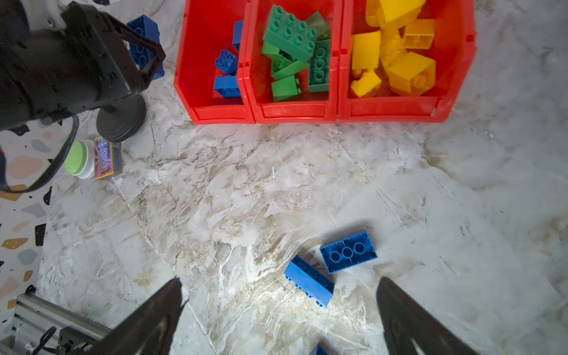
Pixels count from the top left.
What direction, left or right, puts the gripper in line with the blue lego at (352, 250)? right
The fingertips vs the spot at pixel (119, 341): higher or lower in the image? higher
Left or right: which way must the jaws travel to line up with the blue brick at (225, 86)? left
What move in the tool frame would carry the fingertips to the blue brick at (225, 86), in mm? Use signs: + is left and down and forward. [84, -62, 292]
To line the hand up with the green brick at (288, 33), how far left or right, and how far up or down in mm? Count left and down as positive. [-14, -123]
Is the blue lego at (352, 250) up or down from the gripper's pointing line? down
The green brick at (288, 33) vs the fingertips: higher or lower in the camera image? higher
